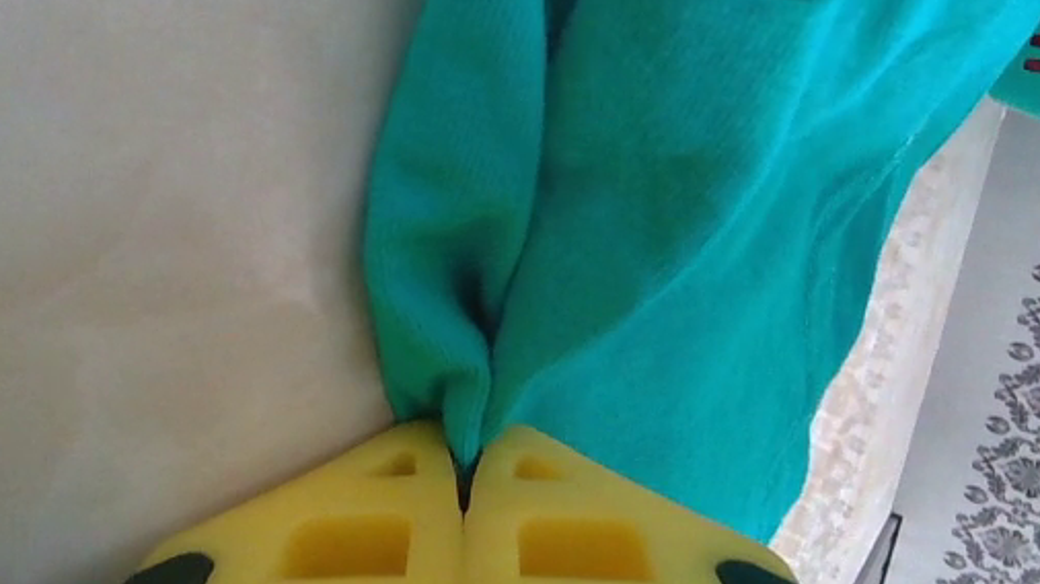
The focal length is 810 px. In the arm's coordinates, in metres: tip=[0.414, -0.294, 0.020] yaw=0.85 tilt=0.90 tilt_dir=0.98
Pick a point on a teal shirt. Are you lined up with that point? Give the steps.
Teal shirt: at (697, 149)
Going straight down, the gripper lands at: (434, 454)
Offset right in the image ≈ 0.015 m
Offset up in the image ≈ 0.039 m
Image right, in the arm's axes = (cos(yaw), sin(yaw)) = (cos(0.85), sin(0.85)) = (0.660, 0.751)
Image up, in the arm's axes = (-sin(yaw), cos(yaw)) = (-0.751, 0.660)
Move = offset right * image right + offset up * image up = 0.015 * (0.660, 0.751) + 0.039 * (-0.751, 0.660) = (-0.019, 0.037) m
Target = tip + move = (0.414, -0.294) + (-0.019, 0.037) = (0.395, -0.257) m
Distance to move = sqrt((-0.019)^2 + 0.037^2) = 0.042 m
Lined up (within 0.02 m)? 0.042 >= 0.02, so no
